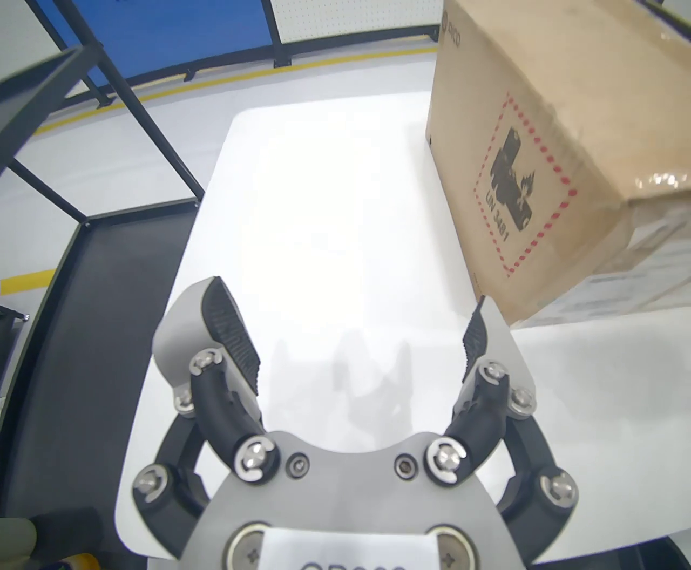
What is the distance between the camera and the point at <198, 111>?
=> 1.61 meters
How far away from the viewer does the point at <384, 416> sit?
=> 0.22 meters
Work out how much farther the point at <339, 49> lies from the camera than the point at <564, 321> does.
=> 1.61 meters
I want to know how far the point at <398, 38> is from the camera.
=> 1.85 meters
